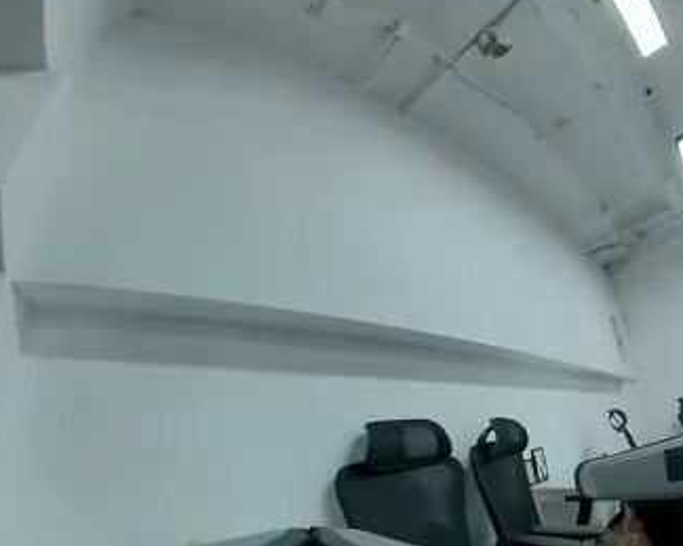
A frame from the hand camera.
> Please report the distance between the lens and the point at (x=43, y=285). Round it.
62 cm
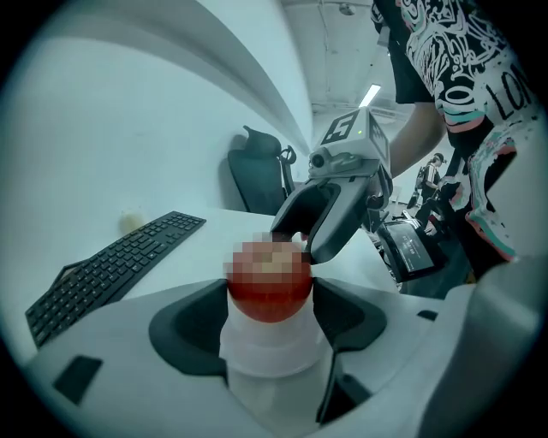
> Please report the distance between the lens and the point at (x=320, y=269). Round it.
21 cm
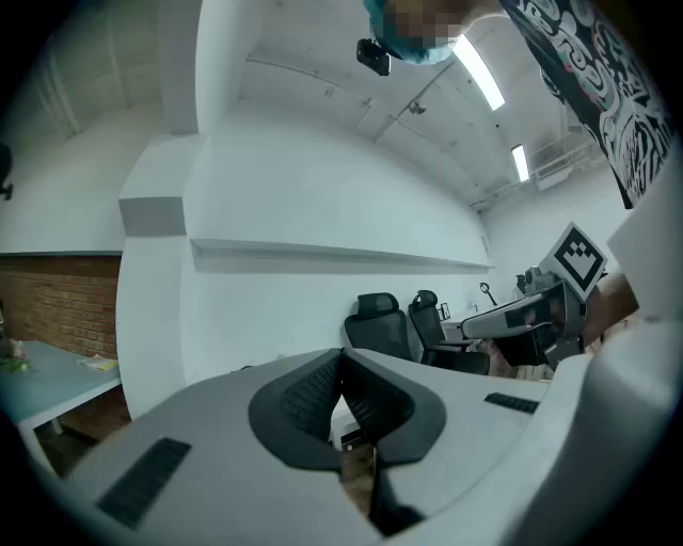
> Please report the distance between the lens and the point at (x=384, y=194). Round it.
154 cm
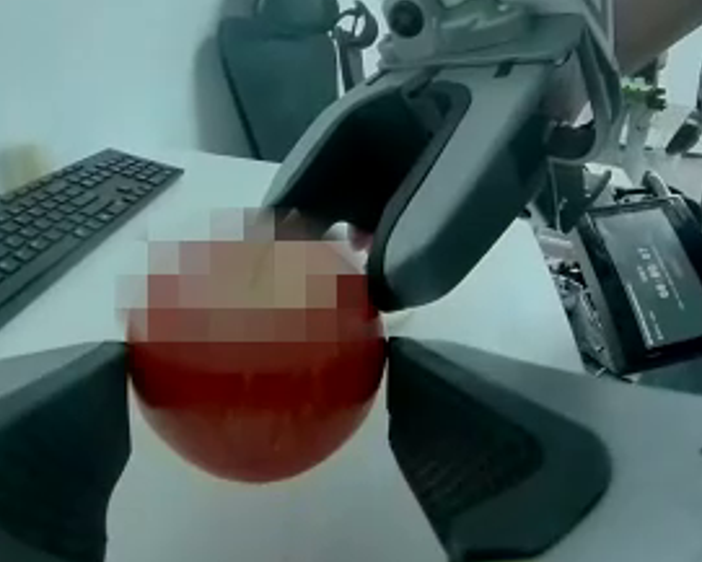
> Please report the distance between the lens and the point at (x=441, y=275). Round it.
12 cm
